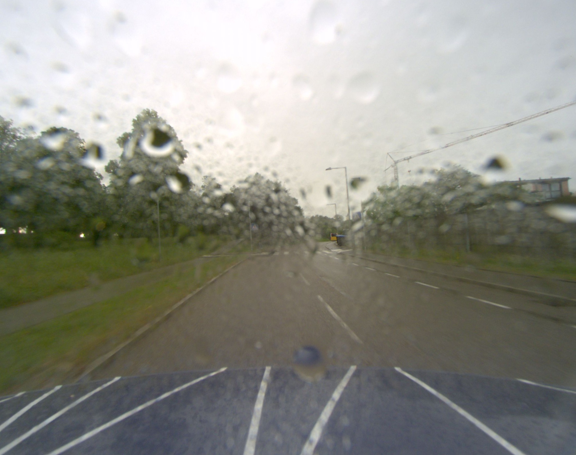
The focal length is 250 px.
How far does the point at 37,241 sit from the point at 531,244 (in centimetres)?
3324

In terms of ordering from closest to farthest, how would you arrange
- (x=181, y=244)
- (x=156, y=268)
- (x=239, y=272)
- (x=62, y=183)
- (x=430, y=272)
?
(x=430, y=272) < (x=239, y=272) < (x=156, y=268) < (x=62, y=183) < (x=181, y=244)

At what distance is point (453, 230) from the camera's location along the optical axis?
45.3 ft

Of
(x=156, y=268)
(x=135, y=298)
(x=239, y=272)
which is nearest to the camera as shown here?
(x=135, y=298)

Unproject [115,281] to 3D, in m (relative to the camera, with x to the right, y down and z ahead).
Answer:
(-7.44, 2.33, 10.14)

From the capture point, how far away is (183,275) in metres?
11.0

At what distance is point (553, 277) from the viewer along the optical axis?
321 inches

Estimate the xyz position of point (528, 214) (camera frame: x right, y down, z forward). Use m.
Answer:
(8.77, -0.44, 10.06)

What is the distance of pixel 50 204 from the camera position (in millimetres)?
17585

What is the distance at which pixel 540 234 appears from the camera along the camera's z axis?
968cm

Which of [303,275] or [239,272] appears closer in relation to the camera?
[303,275]

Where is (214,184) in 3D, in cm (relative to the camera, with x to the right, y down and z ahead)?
(-1919, -1098, 6343)

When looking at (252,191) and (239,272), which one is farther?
(252,191)

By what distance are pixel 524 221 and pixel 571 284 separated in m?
3.73

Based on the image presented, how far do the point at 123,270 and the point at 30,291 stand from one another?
484 cm

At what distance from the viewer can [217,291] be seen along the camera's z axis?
310 inches

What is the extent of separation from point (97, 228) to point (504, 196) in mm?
54118

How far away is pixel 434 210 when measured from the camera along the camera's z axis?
55.3ft

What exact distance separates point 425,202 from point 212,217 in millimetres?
44513

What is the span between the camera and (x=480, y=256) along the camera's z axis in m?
11.9

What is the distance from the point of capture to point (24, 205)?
54.2 feet

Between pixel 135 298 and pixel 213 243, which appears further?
pixel 213 243

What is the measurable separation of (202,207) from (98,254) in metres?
36.9
